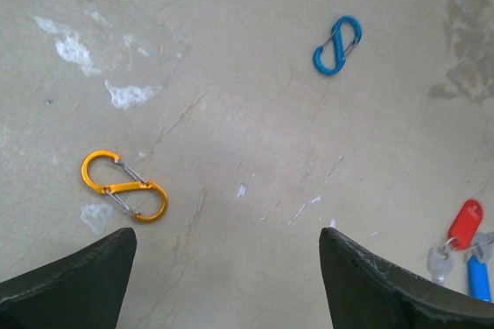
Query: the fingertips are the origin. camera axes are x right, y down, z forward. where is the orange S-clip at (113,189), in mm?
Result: (-64, -19, 37)
